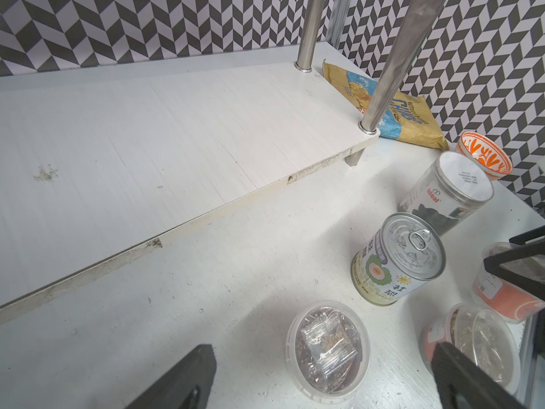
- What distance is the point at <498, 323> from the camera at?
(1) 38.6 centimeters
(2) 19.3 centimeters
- (2)
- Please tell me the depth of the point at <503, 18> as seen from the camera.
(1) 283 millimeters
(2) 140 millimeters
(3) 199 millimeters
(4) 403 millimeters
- (4)
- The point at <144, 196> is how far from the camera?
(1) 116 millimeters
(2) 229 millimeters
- (2)
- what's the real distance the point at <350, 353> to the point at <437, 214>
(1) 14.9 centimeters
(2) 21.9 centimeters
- (2)
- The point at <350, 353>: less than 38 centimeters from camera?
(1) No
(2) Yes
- (2)
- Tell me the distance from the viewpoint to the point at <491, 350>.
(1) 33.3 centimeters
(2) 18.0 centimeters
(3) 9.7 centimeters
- (2)
